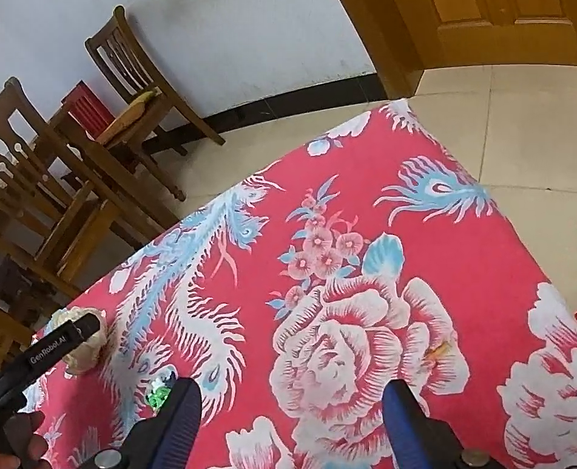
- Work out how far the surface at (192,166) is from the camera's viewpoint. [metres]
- approx. 1.945 metres
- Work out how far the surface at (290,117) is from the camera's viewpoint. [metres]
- approx. 1.700 metres
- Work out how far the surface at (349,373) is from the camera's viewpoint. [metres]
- approx. 0.192 metres
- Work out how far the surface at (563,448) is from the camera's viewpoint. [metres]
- approx. 0.109 metres
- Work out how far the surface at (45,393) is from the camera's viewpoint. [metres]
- approx. 0.352 metres
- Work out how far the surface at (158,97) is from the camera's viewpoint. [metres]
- approx. 1.668 metres
